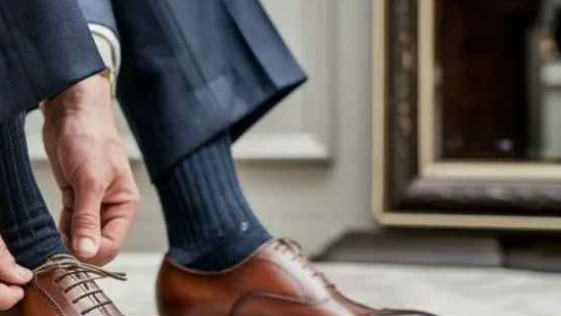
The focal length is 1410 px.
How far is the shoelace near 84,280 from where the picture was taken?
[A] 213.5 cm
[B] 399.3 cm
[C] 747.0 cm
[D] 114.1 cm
[D] 114.1 cm
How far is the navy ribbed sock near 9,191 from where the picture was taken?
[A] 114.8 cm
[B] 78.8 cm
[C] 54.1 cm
[A] 114.8 cm
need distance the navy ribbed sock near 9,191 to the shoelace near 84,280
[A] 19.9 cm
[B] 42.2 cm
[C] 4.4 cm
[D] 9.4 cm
[D] 9.4 cm
